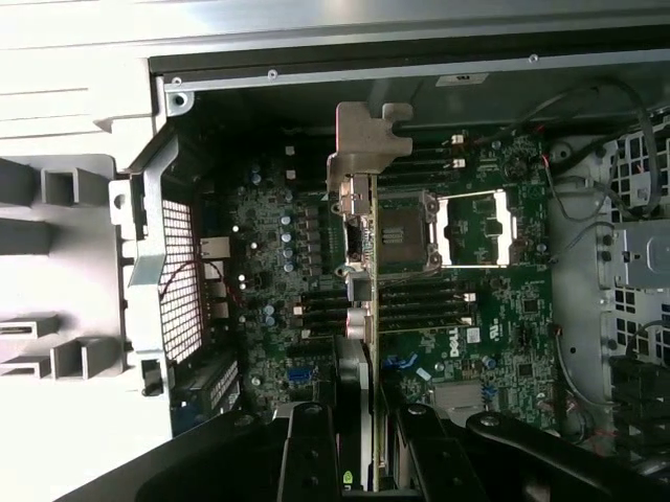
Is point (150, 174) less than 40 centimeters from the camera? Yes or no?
yes

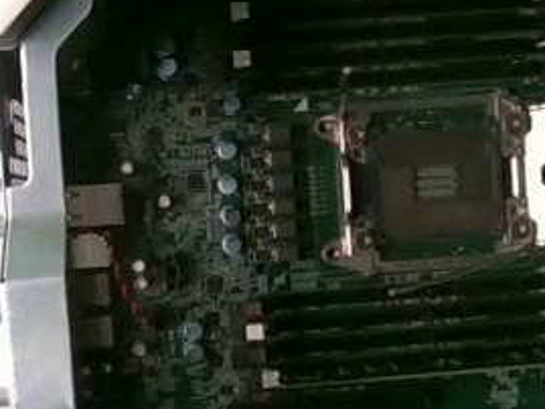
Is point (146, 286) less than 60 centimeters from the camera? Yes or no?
yes

